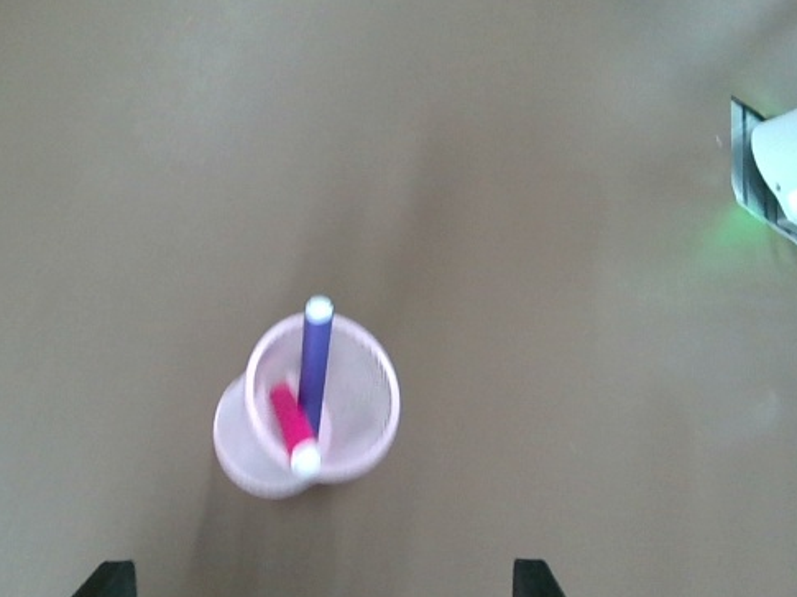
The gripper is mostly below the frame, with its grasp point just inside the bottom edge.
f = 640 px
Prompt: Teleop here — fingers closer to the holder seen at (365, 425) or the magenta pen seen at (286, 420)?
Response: magenta pen

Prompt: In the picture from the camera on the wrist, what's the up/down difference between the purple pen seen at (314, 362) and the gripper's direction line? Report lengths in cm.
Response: up 3.1

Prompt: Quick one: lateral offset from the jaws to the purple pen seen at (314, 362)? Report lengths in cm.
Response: left 1.7

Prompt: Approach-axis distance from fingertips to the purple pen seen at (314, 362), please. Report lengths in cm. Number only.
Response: 17.7

